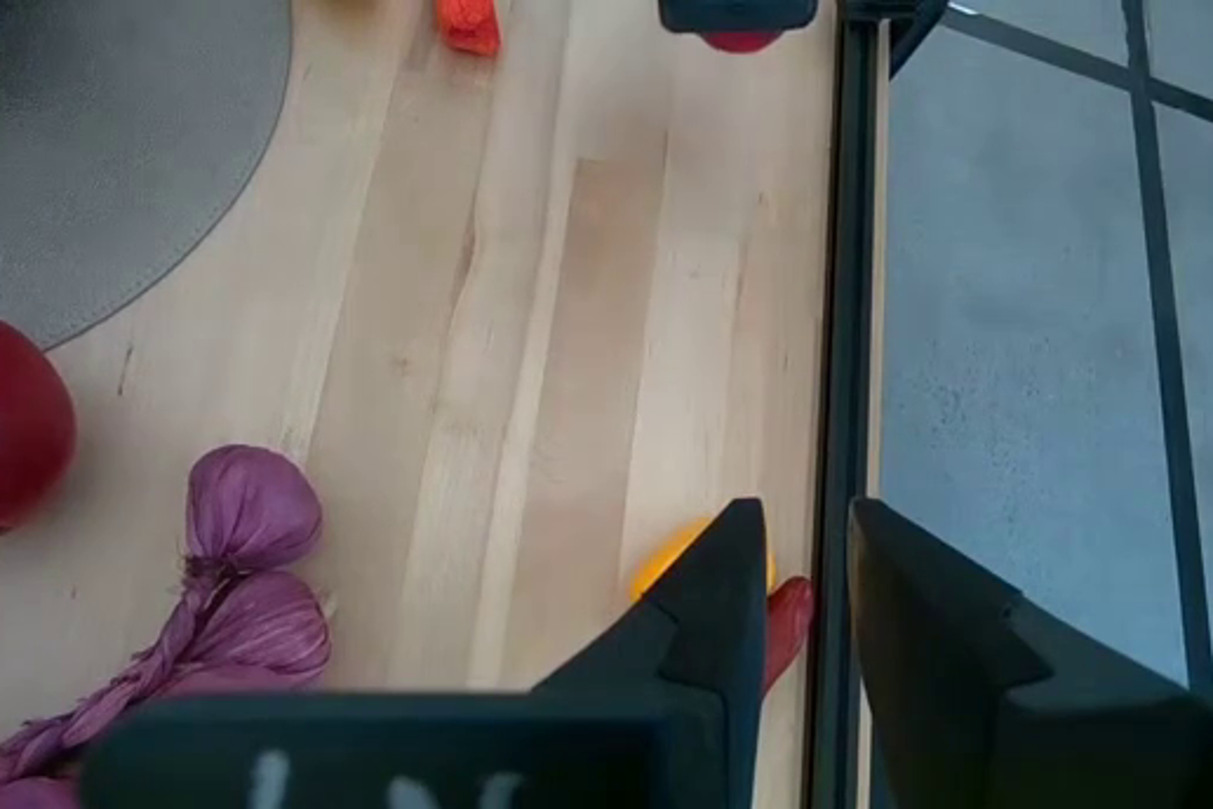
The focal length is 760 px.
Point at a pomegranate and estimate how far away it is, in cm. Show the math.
Position in the image: (22, 419)
Opposite edges: (21, 335), (21, 523)
Size in the image = 523 - 335 = 188 px
Physical size ~ 6.5 cm
Distance = focal length * physical size / size in the image = 760 * 6.5 / 188 = 26.3 cm
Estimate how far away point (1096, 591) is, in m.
1.476
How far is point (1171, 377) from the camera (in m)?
1.680
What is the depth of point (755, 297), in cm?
41.4
